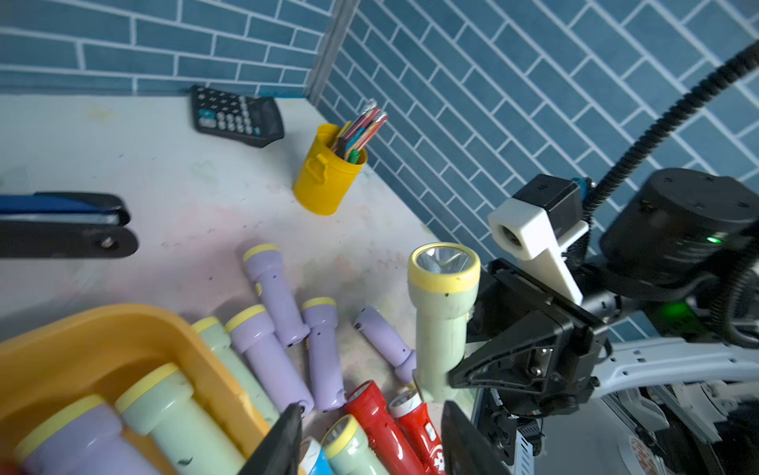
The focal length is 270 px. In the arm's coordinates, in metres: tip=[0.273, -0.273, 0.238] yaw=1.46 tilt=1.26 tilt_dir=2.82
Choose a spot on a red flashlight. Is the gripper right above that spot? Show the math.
Red flashlight: pixel (367, 404)
Where the gripper would land: (236, 467)
Gap right in the picture ~ 0.116 m
Gap up in the picture ~ 0.055 m
Picture right, in the arm's axes = (cos(yaw), sin(yaw)) = (cos(1.46), sin(1.46)) = (0.111, 0.994)
Picture up, in the arm's axes = (-sin(yaw), cos(yaw)) = (-0.994, 0.111)
Move = gap right * picture right + gap up * picture up = 0.116 * (0.111, 0.994) + 0.055 * (-0.994, 0.111) = (-0.042, 0.121) m
Target = tip + move = (0.273, -0.273) + (-0.042, 0.121) = (0.231, -0.152) m
Distance to move = sqrt((-0.042)**2 + 0.121**2) = 0.128 m
Lined up (within 0.02 m)? 0.128 >= 0.02, so no
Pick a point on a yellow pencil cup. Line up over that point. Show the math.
Yellow pencil cup: pixel (328, 173)
Where the gripper would land: (236, 467)
Gap right in the picture ~ 0.013 m
Gap up in the picture ~ 0.350 m
Picture right, in the arm's axes = (cos(yaw), sin(yaw)) = (cos(1.46), sin(1.46)) = (0.111, 0.994)
Picture up, in the arm's axes = (-sin(yaw), cos(yaw)) = (-0.994, 0.111)
Move = gap right * picture right + gap up * picture up = 0.013 * (0.111, 0.994) + 0.350 * (-0.994, 0.111) = (-0.346, 0.052) m
Target = tip + move = (0.273, -0.273) + (-0.346, 0.052) = (-0.073, -0.221) m
Distance to move = sqrt((-0.346)**2 + 0.052**2) = 0.350 m
Lined up before the move (within 0.02 m)? 0.350 >= 0.02, so no
